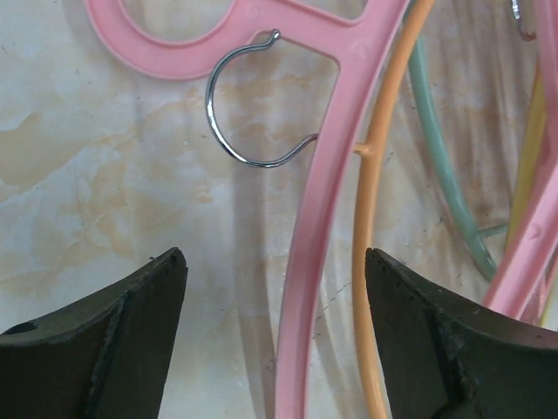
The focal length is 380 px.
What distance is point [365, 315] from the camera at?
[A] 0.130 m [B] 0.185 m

B

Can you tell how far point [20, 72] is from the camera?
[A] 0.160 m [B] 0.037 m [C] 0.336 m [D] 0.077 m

A

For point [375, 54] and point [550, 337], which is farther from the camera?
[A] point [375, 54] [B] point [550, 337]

A

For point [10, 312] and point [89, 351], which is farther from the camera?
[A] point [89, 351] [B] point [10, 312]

B

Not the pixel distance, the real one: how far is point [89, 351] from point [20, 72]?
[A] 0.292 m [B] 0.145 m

B

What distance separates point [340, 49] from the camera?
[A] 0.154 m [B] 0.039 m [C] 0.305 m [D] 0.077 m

A

